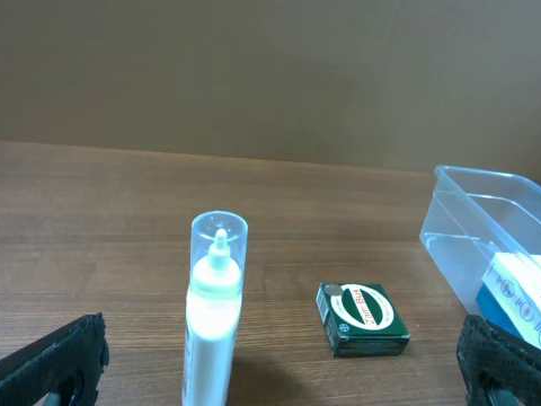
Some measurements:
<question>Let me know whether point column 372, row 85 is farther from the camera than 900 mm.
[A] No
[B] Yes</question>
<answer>[A] No</answer>
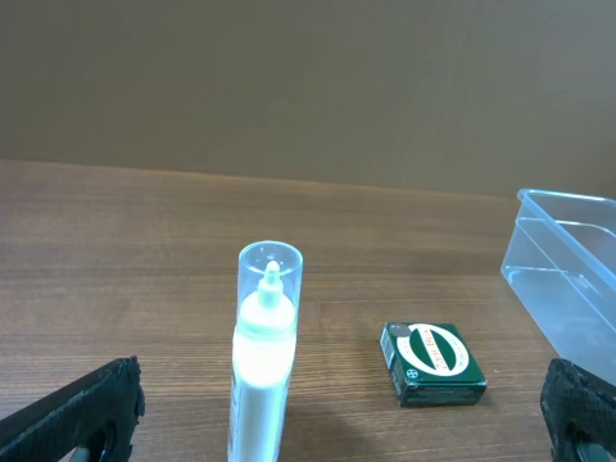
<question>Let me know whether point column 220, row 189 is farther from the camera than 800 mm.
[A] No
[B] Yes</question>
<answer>[A] No</answer>
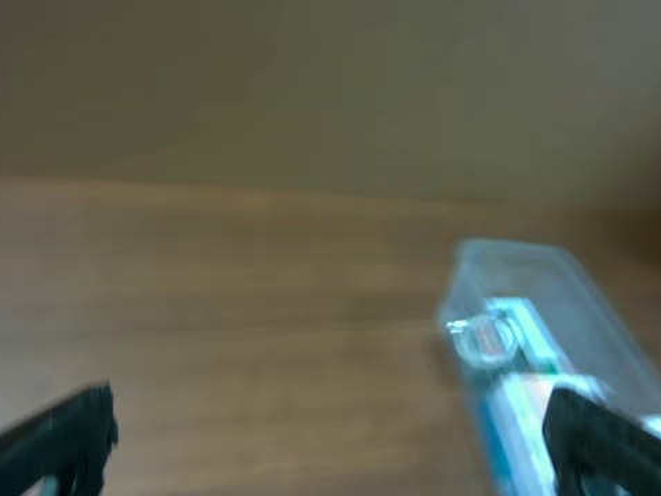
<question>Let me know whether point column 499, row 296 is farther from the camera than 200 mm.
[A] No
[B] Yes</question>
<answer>[B] Yes</answer>
